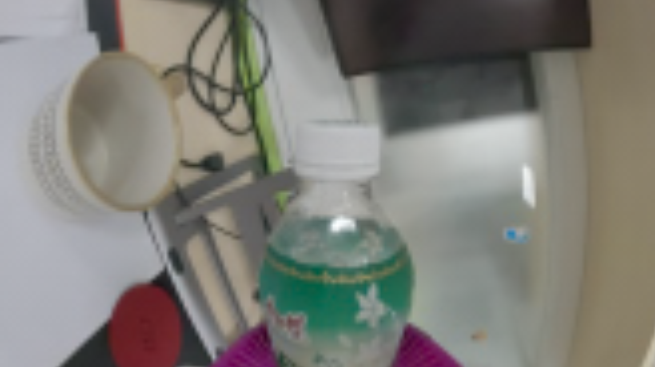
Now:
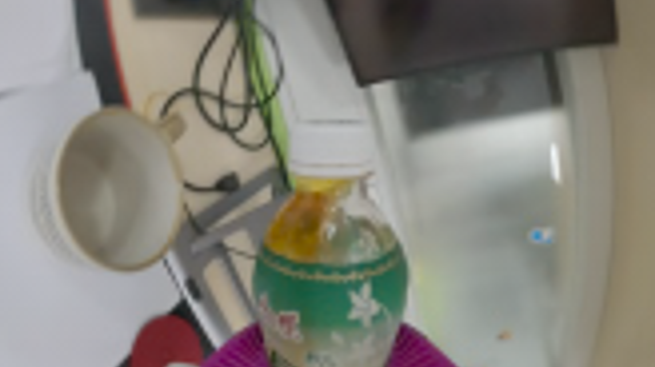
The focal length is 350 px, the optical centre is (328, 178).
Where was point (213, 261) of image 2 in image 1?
[196, 235]
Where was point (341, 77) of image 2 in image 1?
[326, 69]
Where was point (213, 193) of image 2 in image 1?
[199, 170]
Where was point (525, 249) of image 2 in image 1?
[499, 246]
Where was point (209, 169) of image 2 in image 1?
[196, 146]
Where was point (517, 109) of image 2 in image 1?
[493, 109]
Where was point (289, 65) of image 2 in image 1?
[277, 57]
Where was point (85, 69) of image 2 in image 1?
[90, 31]
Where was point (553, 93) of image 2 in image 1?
[528, 97]
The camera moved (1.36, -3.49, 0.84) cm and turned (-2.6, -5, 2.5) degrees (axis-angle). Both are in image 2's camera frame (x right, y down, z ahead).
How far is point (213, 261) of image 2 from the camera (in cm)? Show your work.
Match in image 1: (196, 235)
Lens distortion: too large to triangulate
Depth ≈ 32.7 cm
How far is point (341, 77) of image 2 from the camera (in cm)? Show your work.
Match in image 1: (326, 69)
Lens distortion: small
Corrected for the turn = (326, 69) rotated by (2.6, 5, -2.5) degrees = (352, 51)
Disparity in y = 51 - 77 = -26 px
Pixels from centre = 51 - 178 = -127 px
Depth = (focal length * move down - pixels from centre * move ahead) / disparity = (350 * (-3.49) - (-127) * 0.84) / (-26) = (-1221.5 - (-106.68)) / (-26) = -1114.82 / (-26) = 42.9 cm
